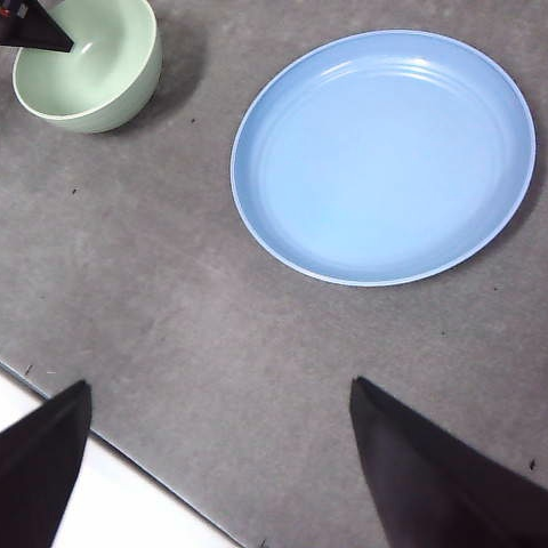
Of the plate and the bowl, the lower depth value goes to the plate.
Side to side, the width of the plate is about 19.9cm.
